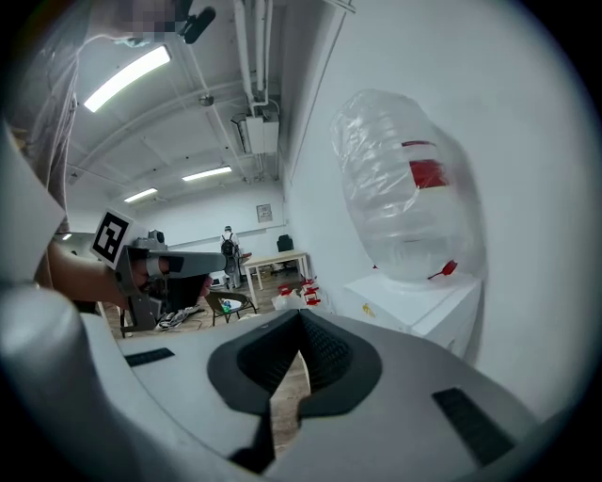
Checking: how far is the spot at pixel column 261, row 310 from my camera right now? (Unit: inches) 81.8 in
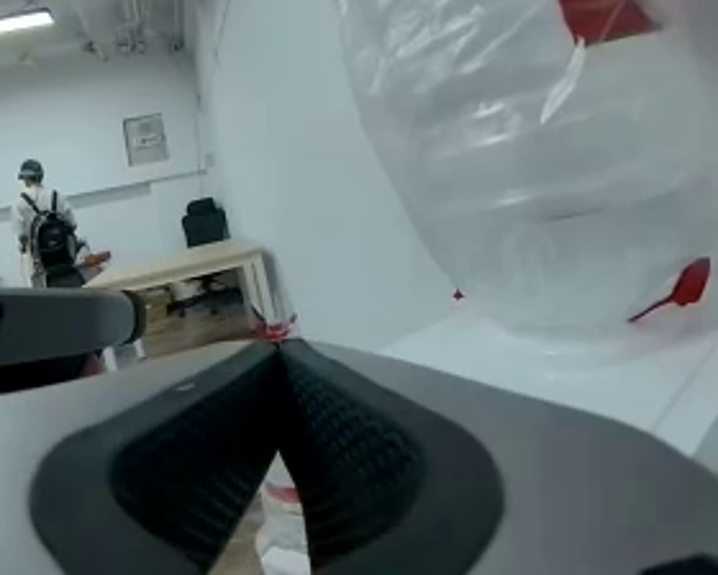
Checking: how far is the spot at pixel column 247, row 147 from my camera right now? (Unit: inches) 81.9 in
